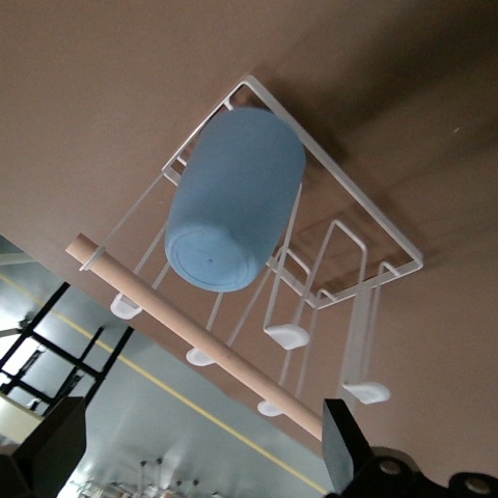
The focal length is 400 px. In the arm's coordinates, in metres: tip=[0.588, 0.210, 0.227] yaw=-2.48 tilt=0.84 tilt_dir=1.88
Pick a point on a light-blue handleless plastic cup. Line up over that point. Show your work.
Light-blue handleless plastic cup: pixel (233, 198)
Spot straight below the gripper: (281, 222)
Gap right in the picture ≈ -0.025 m
Gap up in the picture ≈ 0.018 m
Picture right, in the arm's axes = (cos(yaw), sin(yaw)) = (cos(-2.48), sin(-2.48)) = (-0.789, -0.614)
Picture up, in the arm's axes = (-sin(yaw), cos(yaw)) = (0.614, -0.789)
Move = gap right * picture right + gap up * picture up = -0.025 * (-0.789, -0.614) + 0.018 * (0.614, -0.789) = (0.031, 0.001) m
Target = tip + move = (0.588, 0.210) + (0.031, 0.001) = (0.619, 0.211) m
Distance to move = sqrt(0.031^2 + 0.001^2) = 0.031 m
Lined up before the move (within 0.02 m)? 0.031 >= 0.02, so no
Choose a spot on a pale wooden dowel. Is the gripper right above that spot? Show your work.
Pale wooden dowel: pixel (198, 334)
Spot straight below the gripper: (281, 222)
Gap right in the picture ≈ -0.032 m
Gap up in the picture ≈ -0.054 m
Picture right, in the arm's axes = (cos(yaw), sin(yaw)) = (cos(-2.48), sin(-2.48)) = (-0.789, -0.614)
Picture up, in the arm's axes = (-sin(yaw), cos(yaw)) = (0.614, -0.789)
Move = gap right * picture right + gap up * picture up = -0.032 * (-0.789, -0.614) + (-0.054) * (0.614, -0.789) = (-0.008, 0.062) m
Target = tip + move = (0.588, 0.210) + (-0.008, 0.062) = (0.580, 0.272) m
Distance to move = sqrt((-0.008)^2 + 0.062^2) = 0.063 m
Lined up (within 0.02 m)? 0.063 >= 0.02, so no
